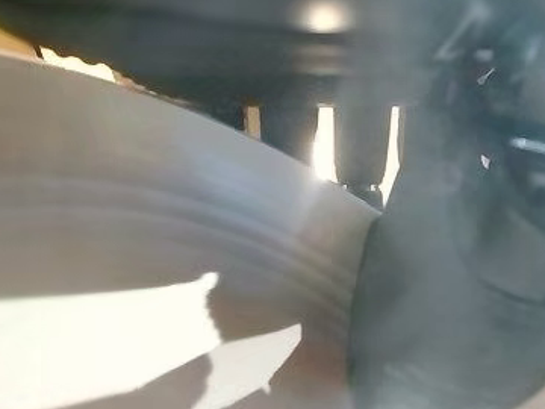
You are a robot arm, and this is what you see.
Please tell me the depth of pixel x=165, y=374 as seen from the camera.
10.5cm.
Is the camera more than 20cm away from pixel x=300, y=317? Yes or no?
No.
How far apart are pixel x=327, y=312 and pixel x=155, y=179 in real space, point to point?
4.8cm.
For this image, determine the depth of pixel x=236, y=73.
8.0cm.
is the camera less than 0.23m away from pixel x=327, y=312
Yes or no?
Yes.
